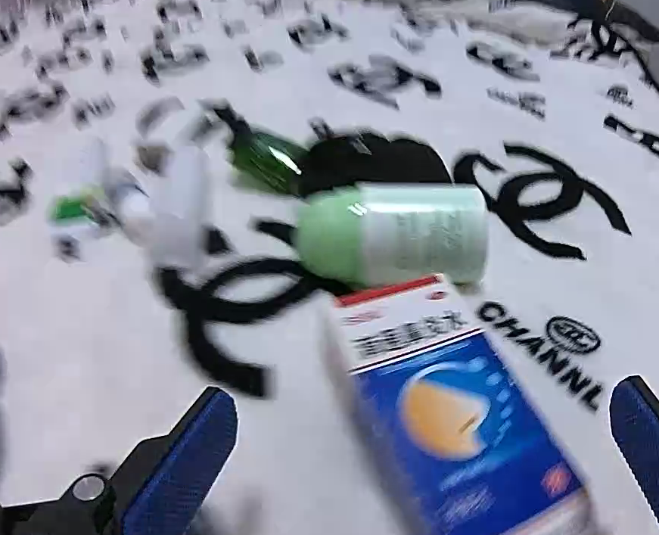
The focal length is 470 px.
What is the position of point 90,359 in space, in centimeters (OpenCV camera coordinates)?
(-10.9, 4.0, 18.6)

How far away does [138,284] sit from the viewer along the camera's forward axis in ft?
0.726

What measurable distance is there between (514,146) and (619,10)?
1.830 m

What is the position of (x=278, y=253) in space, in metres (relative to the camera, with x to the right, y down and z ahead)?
(-0.025, -0.007, 0.232)

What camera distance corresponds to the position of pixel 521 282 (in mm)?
212

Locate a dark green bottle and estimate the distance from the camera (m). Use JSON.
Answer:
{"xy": [265, 154], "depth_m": 0.283}

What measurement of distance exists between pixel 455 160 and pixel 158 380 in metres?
0.226

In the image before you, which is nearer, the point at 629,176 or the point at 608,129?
the point at 629,176

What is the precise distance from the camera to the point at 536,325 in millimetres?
190

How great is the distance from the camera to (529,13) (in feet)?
1.983

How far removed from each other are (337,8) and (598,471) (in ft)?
2.399

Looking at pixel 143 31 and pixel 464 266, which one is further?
pixel 143 31

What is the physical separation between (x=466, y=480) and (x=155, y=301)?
0.519 feet

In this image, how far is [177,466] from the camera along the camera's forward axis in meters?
0.085

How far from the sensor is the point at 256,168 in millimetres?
282

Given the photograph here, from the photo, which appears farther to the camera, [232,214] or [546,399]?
[232,214]

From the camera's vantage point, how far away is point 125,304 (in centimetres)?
21.1

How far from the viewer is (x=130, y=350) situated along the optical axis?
18.9 centimetres

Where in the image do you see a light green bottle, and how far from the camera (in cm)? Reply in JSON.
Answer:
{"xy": [397, 234], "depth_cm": 19.4}
